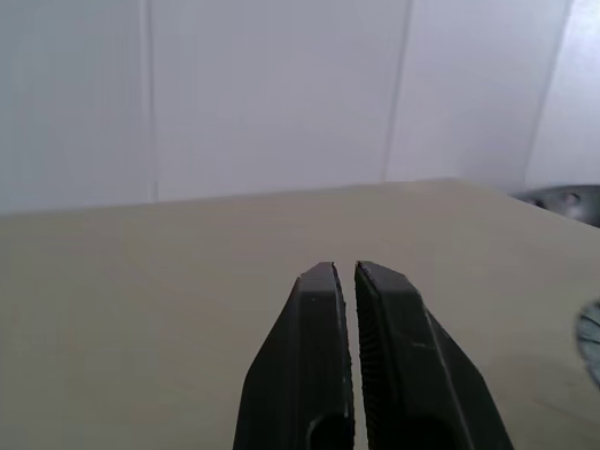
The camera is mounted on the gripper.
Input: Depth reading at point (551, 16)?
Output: 894 mm
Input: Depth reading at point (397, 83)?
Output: 798 mm
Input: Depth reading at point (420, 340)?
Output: 68 mm
